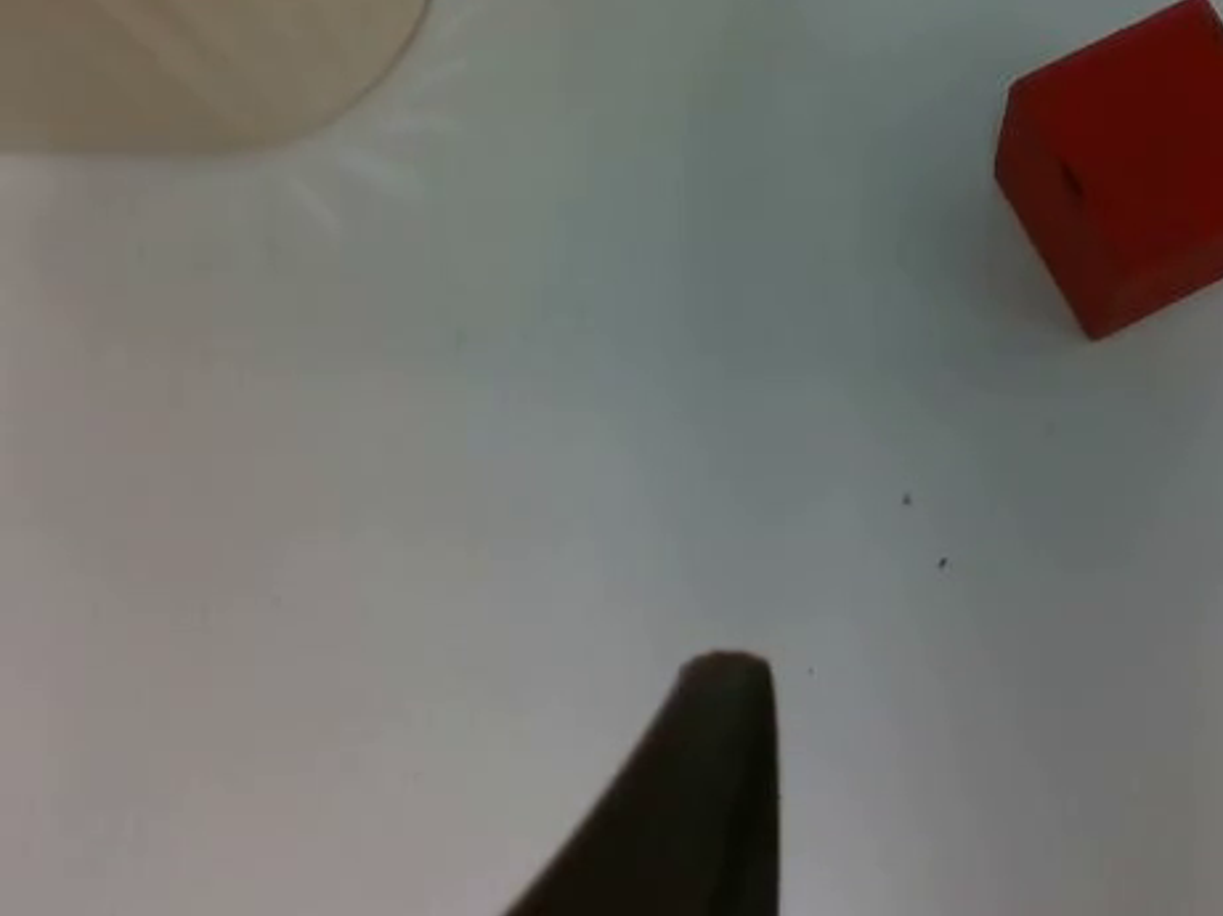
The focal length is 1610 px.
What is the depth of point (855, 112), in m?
0.40
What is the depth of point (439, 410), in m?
0.38
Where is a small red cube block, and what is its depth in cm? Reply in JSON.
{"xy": [1152, 171], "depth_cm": 34.3}
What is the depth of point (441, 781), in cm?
35.6
